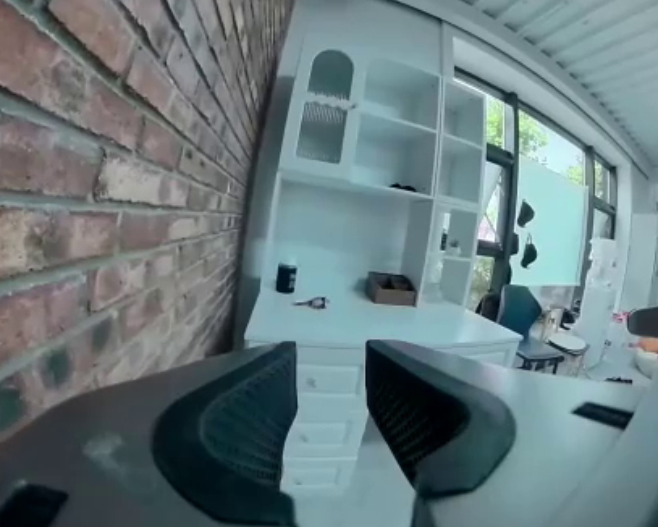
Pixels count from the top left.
- What's the distance from my viewpoint to the spot at (351,400)?
- Approximately 28.0 inches.
- What's the distance from my viewpoint to the spot at (338,175)?
- Looks like 35.8 inches.
- How far is the spot at (366,278) from me, looking through this camera?
- The camera is 49.5 inches from the spot at (366,278).
- Give me the range from the camera to the spot at (312,44).
- It's 30.6 inches away.
- How far do you reckon the spot at (109,165) is from the spot at (490,20)?
- 95.5 inches or so.
- What's the 3D distance the spot at (338,175) to the spot at (523,167)?
- 82.7 inches
- How far is the spot at (351,400) from the spot at (366,278)?
- Just about 25.7 inches.
